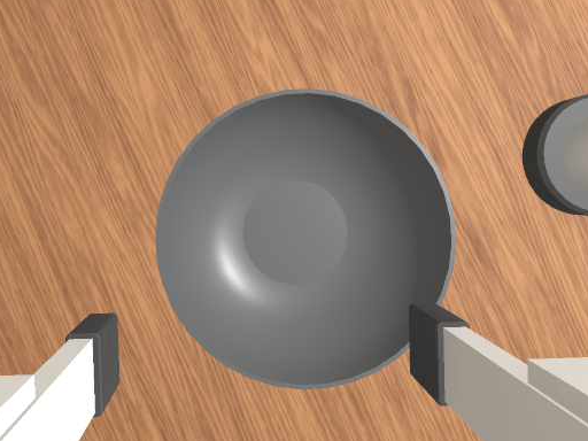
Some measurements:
Looking through the camera, the bowl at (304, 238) is about 0.342 meters away.
Looking through the camera, pixel (196, 102) is about 0.349 meters away.
Looking through the camera, pixel (198, 327) is about 0.298 meters away.
Looking through the camera, pixel (206, 417) is about 0.344 meters away.
Relative to the gripper, pixel (196, 102) is on the left.
